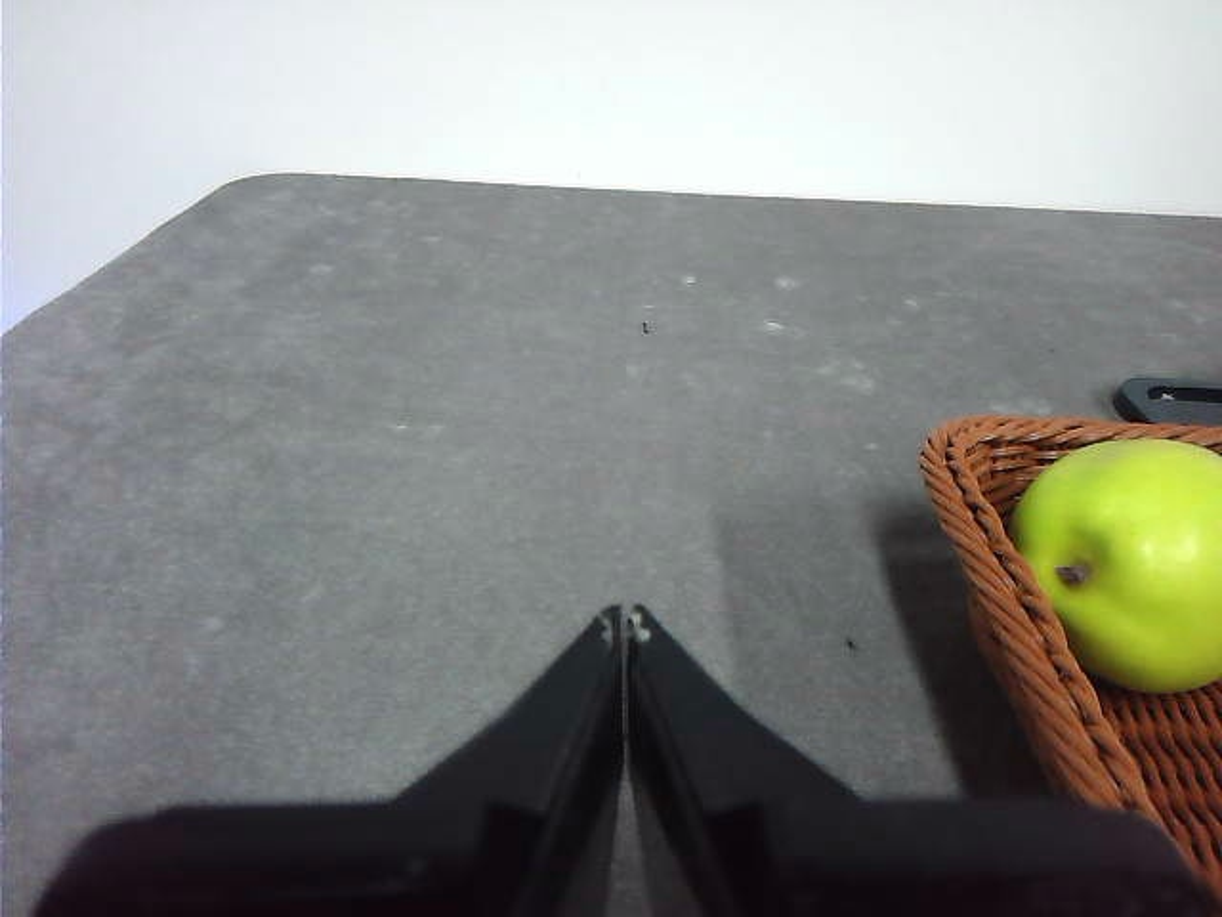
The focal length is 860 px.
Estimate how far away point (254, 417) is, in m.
0.407
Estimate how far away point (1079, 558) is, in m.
0.240
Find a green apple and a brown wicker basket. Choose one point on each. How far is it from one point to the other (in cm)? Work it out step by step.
Green apple: at (1117, 526), depth ~ 23.4 cm
Brown wicker basket: at (1165, 778), depth ~ 24.2 cm
Gap across the image ~ 7.3 cm
Depth gap = 24.2 - 23.4 = 0.8 cm
Distance = sqrt(gap across the image**2 + depth gap**2) = sqrt(7.3**2 + 0.8**2) = 7.3 cm
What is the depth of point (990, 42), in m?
0.672
